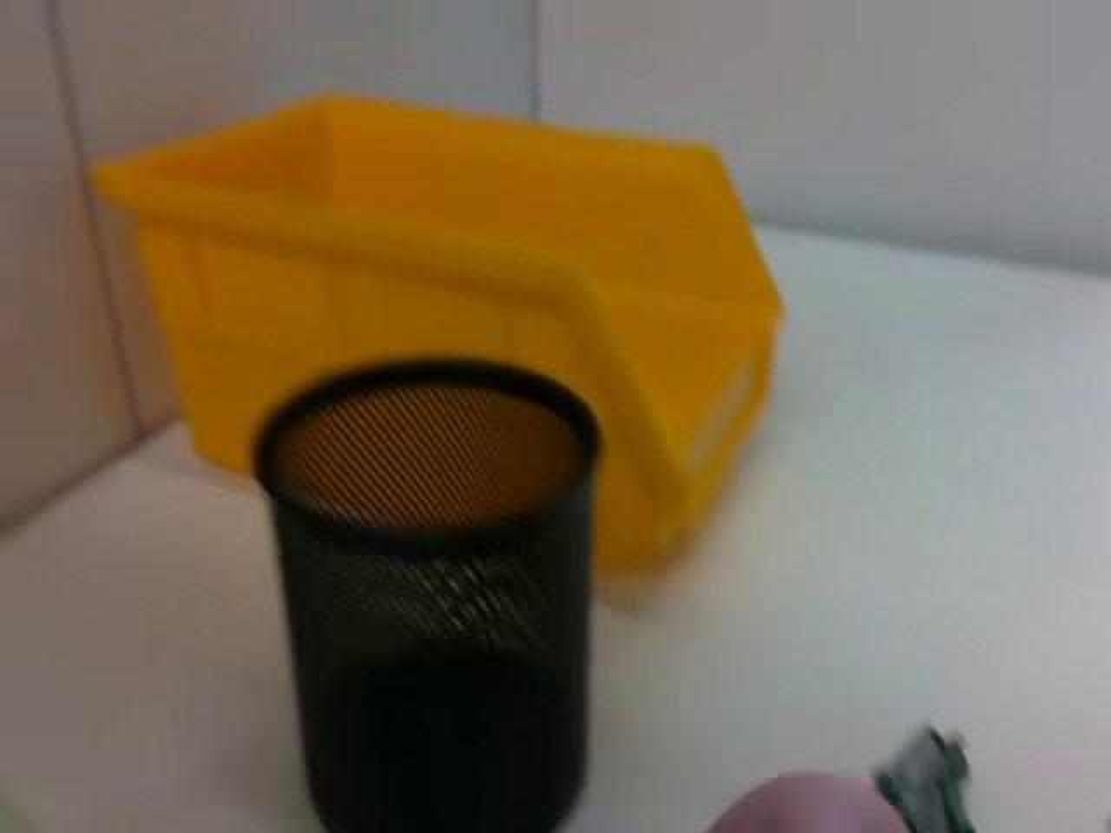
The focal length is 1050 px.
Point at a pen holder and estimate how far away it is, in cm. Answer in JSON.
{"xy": [436, 592], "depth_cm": 22.4}
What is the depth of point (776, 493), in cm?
42.3
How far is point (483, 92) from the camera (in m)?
0.67
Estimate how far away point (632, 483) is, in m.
0.34
